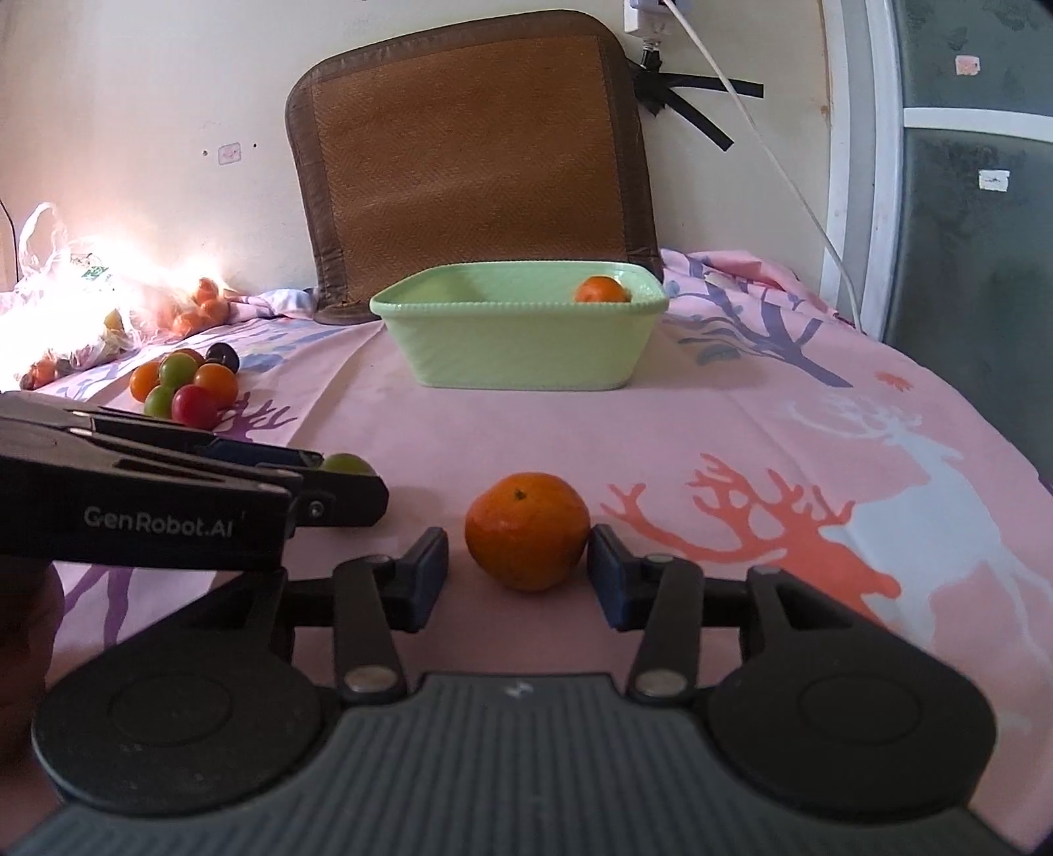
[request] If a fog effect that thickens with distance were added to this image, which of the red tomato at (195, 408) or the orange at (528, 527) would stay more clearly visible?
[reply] the orange
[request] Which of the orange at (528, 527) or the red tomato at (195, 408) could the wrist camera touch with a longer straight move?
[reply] the red tomato
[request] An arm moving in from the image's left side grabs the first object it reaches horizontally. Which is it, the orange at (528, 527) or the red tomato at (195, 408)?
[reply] the red tomato
